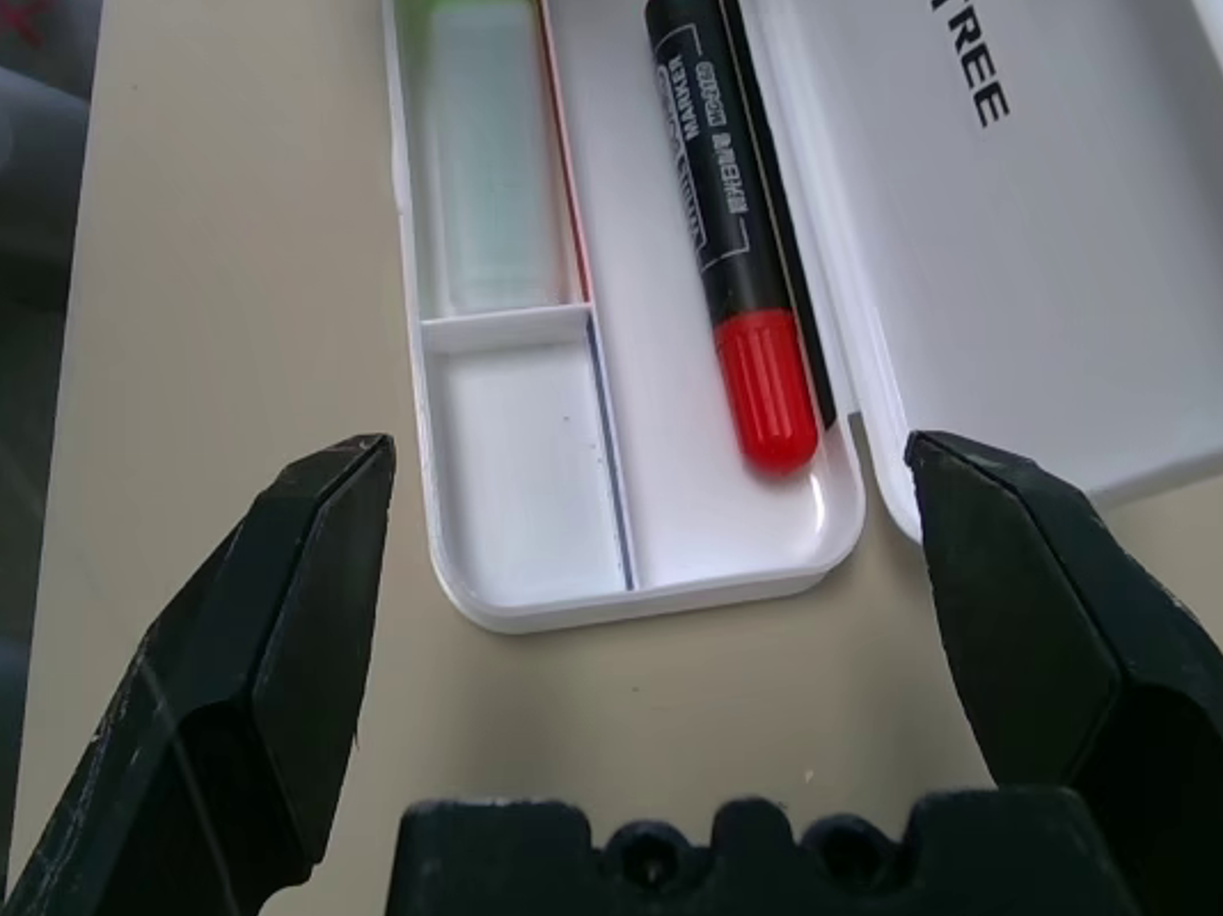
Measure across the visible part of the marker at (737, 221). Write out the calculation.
Physical size ≈ 1.7 cm
Edge pixels: (689, 232), (768, 214)
Size in pixels = √((768 − 689)² + (232 − 214)²) = 81 px
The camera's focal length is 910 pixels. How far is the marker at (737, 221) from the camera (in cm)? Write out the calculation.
Depth = focal length × physical size ÷ size in pixels = 910 × 1.7 ÷ 81 = 19.1 cm
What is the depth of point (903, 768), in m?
0.18
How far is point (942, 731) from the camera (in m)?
0.18
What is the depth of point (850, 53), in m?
0.20
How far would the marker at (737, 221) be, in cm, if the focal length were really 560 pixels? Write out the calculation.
Depth = focal length × physical size ÷ size in pixels = 560 × 1.7 ÷ 81 = 11.8 cm
